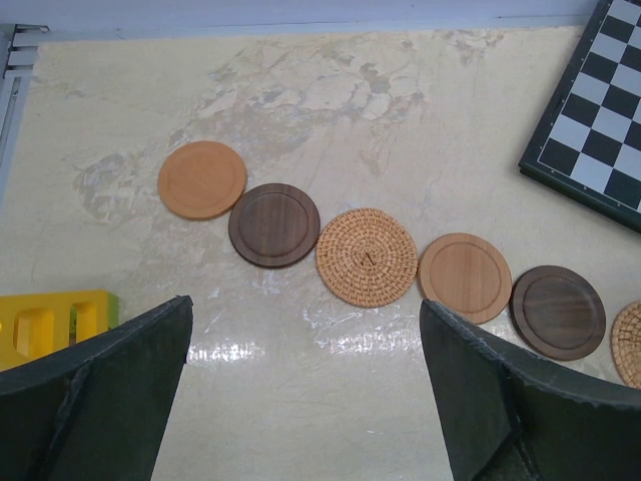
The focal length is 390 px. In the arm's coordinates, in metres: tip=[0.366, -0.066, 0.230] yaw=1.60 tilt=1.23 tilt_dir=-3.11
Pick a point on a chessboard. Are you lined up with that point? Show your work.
Chessboard: at (584, 149)
Going straight down, the gripper lands at: (313, 362)
Gap right in the picture ~ 0.283 m
Gap up in the picture ~ 0.214 m
Picture right, in the arm's axes = (cos(yaw), sin(yaw)) = (cos(1.60), sin(1.60)) = (-0.029, 1.000)
Picture up, in the arm's axes = (-sin(yaw), cos(yaw)) = (-1.000, -0.029)
Move = gap right * picture right + gap up * picture up = 0.283 * (-0.029, 1.000) + 0.214 * (-1.000, -0.029) = (-0.222, 0.277) m
New position = tip + move = (0.366, -0.066) + (-0.222, 0.277) = (0.144, 0.211) m
Distance to move = sqrt((-0.222)**2 + 0.277**2) = 0.355 m
Lined up (within 0.02 m)? 0.355 >= 0.02, so no
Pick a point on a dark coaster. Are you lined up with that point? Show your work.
Dark coaster: at (555, 305)
Going straight down, the gripper lands at: (313, 362)
Gap right in the picture ~ 0.228 m
Gap up in the picture ~ 0.052 m
Picture right, in the arm's axes = (cos(yaw), sin(yaw)) = (cos(1.60), sin(1.60)) = (-0.029, 1.000)
Picture up, in the arm's axes = (-sin(yaw), cos(yaw)) = (-1.000, -0.029)
Move = gap right * picture right + gap up * picture up = 0.228 * (-0.029, 1.000) + 0.052 * (-1.000, -0.029) = (-0.059, 0.226) m
New position = tip + move = (0.366, -0.066) + (-0.059, 0.226) = (0.307, 0.160) m
Distance to move = sqrt((-0.059)**2 + 0.226**2) = 0.234 m
Lined up (within 0.02 m)? 0.234 >= 0.02, so no
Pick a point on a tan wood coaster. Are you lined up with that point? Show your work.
Tan wood coaster: at (203, 175)
Going straight down, the gripper lands at: (313, 362)
Gap right in the picture ~ -0.115 m
Gap up in the picture ~ 0.181 m
Picture right, in the arm's axes = (cos(yaw), sin(yaw)) = (cos(1.60), sin(1.60)) = (-0.029, 1.000)
Picture up, in the arm's axes = (-sin(yaw), cos(yaw)) = (-1.000, -0.029)
Move = gap right * picture right + gap up * picture up = -0.115 * (-0.029, 1.000) + 0.181 * (-1.000, -0.029) = (-0.178, -0.120) m
New position = tip + move = (0.366, -0.066) + (-0.178, -0.120) = (0.188, -0.186) m
Distance to move = sqrt((-0.178)**2 + (-0.120)**2) = 0.215 m
Lined up (within 0.02 m)? 0.215 >= 0.02, so no
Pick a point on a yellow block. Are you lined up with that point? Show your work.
Yellow block: at (36, 328)
Going straight down, the gripper lands at: (313, 362)
Gap right in the picture ~ -0.181 m
Gap up in the picture ~ 0.011 m
Picture right, in the arm's axes = (cos(yaw), sin(yaw)) = (cos(1.60), sin(1.60)) = (-0.029, 1.000)
Picture up, in the arm's axes = (-sin(yaw), cos(yaw)) = (-1.000, -0.029)
Move = gap right * picture right + gap up * picture up = -0.181 * (-0.029, 1.000) + 0.011 * (-1.000, -0.029) = (-0.006, -0.181) m
New position = tip + move = (0.366, -0.066) + (-0.006, -0.181) = (0.360, -0.247) m
Distance to move = sqrt((-0.006)**2 + (-0.181)**2) = 0.181 m
Lined up (within 0.02 m)? 0.181 >= 0.02, so no
